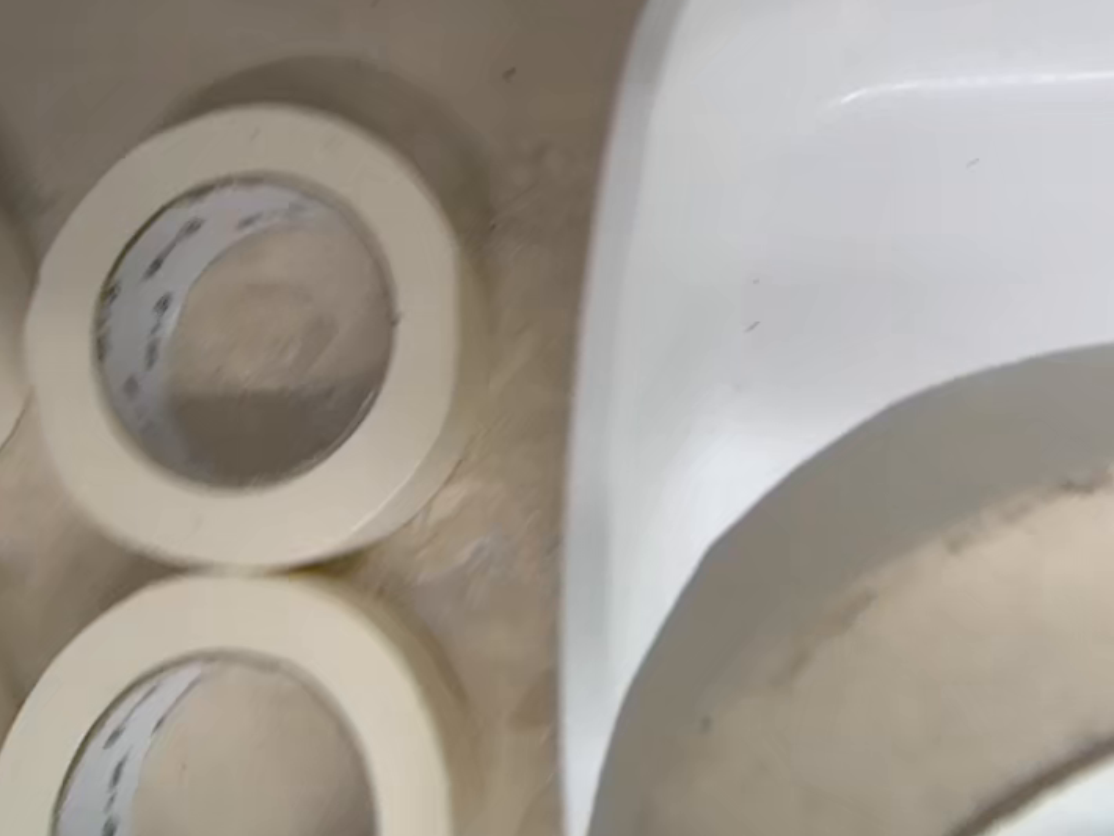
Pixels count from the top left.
Input: If this photo were printed as a transparency, would the cream masking-tape roll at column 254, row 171 appear on the left or right when viewed face-down?
Output: Right.
Input: Would turning the camera to the right make the cream masking-tape roll drift toward the edge of the frame?
Output: Yes.
